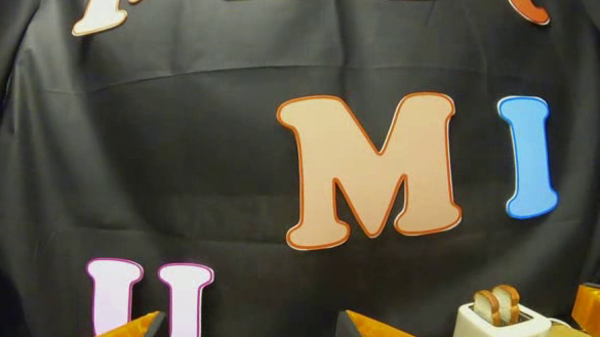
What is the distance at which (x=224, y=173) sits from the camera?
1.917ft

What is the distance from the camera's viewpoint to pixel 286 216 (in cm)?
58.2

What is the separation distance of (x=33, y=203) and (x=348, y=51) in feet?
2.579

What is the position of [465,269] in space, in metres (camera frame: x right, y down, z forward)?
(0.344, 0.230, 0.582)

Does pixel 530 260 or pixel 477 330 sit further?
pixel 530 260

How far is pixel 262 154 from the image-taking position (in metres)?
0.589

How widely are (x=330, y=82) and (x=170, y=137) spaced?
33.1 cm

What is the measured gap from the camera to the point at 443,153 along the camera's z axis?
592 mm

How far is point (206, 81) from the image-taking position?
1.987ft

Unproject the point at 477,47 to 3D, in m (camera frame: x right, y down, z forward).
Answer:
(0.423, -0.315, 0.638)

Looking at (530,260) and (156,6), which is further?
(156,6)

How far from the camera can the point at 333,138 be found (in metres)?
0.586

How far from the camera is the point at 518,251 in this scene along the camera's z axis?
0.578 meters

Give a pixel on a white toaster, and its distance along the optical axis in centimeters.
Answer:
(501, 331), 37.5 centimeters

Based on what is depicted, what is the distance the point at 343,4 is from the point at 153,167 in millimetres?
575

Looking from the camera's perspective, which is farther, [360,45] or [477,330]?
[360,45]

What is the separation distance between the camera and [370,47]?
628mm

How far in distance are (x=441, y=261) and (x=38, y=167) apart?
0.898m
